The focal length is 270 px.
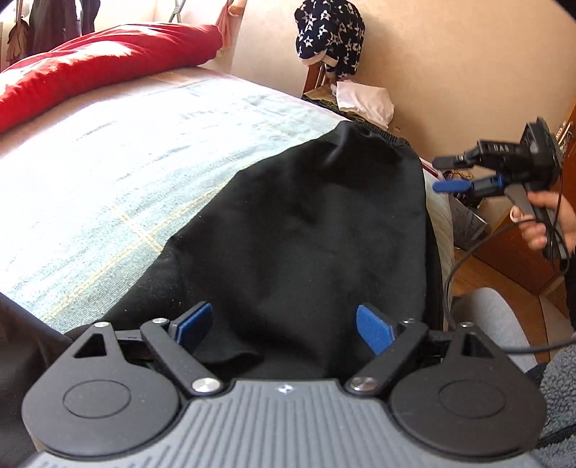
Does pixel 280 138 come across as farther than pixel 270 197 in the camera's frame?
Yes

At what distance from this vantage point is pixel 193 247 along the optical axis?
0.213 meters

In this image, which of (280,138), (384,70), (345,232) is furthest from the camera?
(384,70)

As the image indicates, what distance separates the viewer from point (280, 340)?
0.181 metres

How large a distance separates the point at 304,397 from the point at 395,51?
1.605 meters

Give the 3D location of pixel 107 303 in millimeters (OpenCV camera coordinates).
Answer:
(-137, 47, 170)

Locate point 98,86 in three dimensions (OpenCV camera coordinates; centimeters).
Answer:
(-44.7, -37.4, 44.2)

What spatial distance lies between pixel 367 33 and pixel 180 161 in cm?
143.5

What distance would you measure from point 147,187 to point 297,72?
1536 mm

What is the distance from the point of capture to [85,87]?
40.4cm

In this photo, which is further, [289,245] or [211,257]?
[289,245]

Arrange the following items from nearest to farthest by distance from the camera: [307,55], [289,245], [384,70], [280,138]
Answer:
[289,245]
[280,138]
[307,55]
[384,70]

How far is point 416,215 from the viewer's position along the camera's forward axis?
33.3 centimetres

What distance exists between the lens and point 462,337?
0.076m

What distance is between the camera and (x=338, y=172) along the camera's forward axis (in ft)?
1.161

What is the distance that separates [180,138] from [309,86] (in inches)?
40.19

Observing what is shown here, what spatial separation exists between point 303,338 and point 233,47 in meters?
2.078

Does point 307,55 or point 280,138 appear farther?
point 307,55

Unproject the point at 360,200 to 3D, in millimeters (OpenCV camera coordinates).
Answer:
(96, -55, 337)

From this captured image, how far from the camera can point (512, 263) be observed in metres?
1.227

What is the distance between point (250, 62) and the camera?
151.8 centimetres

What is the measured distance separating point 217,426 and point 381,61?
1618mm

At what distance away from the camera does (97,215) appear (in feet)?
0.739
